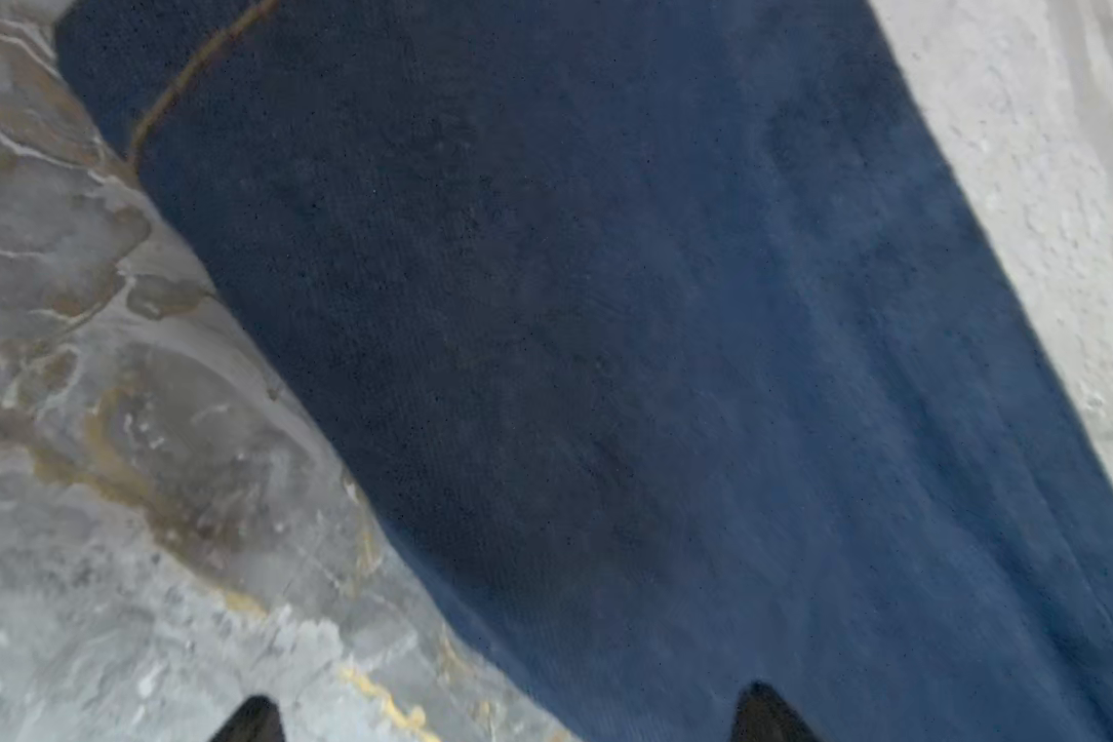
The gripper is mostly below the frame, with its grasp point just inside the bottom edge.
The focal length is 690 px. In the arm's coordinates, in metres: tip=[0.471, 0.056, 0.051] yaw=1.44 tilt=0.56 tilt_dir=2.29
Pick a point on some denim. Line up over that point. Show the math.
Denim: pixel (556, 188)
Going straight down, the gripper lands at: (418, 615)
Gap right in the image: about 0.026 m
Gap up in the image: about 0.074 m
Image right, in the arm's axes = (cos(yaw), sin(yaw)) = (cos(1.44), sin(1.44)) = (0.130, 0.991)
Image up, in the arm's axes = (-sin(yaw), cos(yaw)) = (-0.991, 0.130)
Move = gap right * image right + gap up * image up = 0.026 * (0.130, 0.991) + 0.074 * (-0.991, 0.130) = (-0.070, 0.035) m
Target = tip + move = (0.471, 0.056) + (-0.070, 0.035) = (0.401, 0.091) m
Length of the move = sqrt((-0.070)^2 + 0.035^2) = 0.078 m
Lined up already (within 0.02 m)? 0.078 >= 0.02, so no
